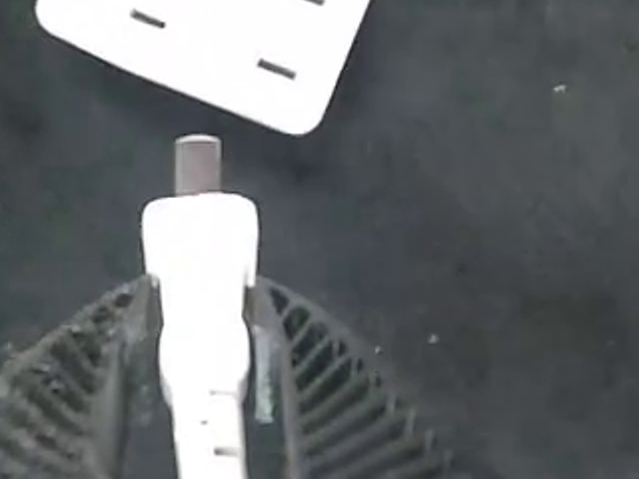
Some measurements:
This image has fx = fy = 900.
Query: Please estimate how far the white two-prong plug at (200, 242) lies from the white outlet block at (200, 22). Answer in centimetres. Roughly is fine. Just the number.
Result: 3
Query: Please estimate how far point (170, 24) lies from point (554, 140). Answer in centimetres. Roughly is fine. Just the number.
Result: 7
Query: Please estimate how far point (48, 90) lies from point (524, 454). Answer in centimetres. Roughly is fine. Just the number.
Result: 11
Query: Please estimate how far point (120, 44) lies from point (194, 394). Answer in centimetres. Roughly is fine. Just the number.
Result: 5
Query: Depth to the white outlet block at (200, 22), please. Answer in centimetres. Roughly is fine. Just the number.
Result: 13
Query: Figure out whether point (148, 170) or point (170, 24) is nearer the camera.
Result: point (170, 24)
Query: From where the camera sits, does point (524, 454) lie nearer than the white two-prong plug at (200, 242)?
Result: no
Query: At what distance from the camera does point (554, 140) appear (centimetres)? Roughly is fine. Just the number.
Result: 16
